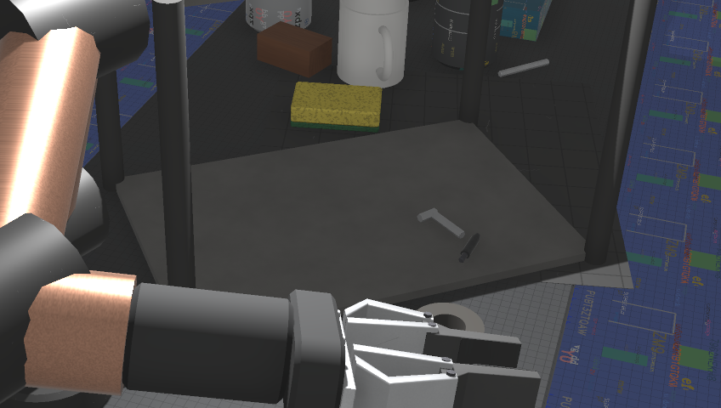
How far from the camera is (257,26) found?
1.49 meters

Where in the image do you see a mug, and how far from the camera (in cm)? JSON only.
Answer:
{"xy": [372, 42], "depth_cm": 134.8}

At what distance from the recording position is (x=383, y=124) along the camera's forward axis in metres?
1.31

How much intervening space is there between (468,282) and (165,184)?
1.048 ft

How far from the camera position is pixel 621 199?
8.597 feet

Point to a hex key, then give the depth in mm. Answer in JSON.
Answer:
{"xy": [441, 222], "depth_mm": 1131}

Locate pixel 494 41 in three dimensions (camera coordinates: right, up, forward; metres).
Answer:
(0.162, 0.196, 1.421)

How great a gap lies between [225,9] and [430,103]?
2.10 meters

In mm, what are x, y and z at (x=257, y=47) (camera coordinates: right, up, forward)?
(-125, 189, 1421)

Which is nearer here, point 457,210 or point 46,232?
point 46,232

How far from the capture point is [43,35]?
678 millimetres

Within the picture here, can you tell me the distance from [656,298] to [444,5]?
1.13 m

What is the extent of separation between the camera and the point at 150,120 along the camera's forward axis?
1297 millimetres

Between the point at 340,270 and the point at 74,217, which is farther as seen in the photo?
the point at 340,270

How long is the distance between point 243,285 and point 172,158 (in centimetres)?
21.0

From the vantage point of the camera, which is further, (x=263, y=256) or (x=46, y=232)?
(x=263, y=256)

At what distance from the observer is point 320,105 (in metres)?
1.29

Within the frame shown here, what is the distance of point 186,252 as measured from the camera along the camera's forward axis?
91.4 cm

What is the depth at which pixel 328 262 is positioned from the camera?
3.535 ft
